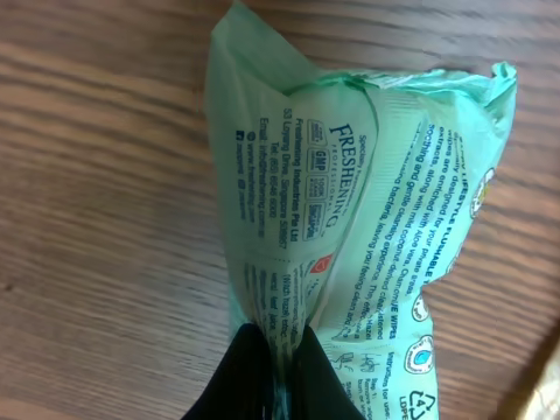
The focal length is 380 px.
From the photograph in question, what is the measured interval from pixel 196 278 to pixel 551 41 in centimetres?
13.6

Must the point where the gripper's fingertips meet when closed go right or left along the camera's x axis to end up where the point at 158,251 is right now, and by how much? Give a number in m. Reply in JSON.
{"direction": "left", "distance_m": 0.044}

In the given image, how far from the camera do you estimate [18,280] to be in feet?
0.506

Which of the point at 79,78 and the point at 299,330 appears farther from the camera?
the point at 79,78

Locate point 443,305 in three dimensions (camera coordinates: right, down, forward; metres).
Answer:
(0.060, 0.035, 0.139)

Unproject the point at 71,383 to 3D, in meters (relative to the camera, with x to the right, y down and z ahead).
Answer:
(-0.096, 0.080, 0.172)

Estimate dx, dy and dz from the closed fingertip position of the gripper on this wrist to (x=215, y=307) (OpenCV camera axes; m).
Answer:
(-0.023, 0.004, 0.054)

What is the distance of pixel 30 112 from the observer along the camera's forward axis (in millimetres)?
129

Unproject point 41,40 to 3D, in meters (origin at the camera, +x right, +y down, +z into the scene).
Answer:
(-0.077, -0.055, 0.120)

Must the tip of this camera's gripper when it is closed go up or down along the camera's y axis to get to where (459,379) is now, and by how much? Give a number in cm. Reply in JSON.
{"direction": "down", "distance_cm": 3.3}

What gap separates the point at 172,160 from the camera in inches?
5.10

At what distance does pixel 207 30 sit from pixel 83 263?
0.326 feet

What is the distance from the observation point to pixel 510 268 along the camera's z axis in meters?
0.132

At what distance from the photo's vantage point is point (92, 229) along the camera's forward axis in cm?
14.2

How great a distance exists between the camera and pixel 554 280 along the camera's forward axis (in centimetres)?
13.1

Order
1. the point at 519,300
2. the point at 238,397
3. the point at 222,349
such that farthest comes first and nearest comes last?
the point at 222,349 > the point at 519,300 > the point at 238,397

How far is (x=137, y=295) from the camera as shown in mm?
151

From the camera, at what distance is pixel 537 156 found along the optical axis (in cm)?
11.8

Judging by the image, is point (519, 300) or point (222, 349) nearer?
point (519, 300)

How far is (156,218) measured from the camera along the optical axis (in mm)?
138

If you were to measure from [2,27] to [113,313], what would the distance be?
0.359 ft

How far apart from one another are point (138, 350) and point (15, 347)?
59 millimetres

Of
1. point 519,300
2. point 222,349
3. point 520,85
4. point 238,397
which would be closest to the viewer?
point 238,397

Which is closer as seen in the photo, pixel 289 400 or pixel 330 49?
pixel 289 400

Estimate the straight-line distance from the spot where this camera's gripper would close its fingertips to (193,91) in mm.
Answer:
81

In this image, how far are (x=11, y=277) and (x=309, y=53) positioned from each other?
0.148 m

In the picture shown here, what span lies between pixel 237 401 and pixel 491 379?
131mm
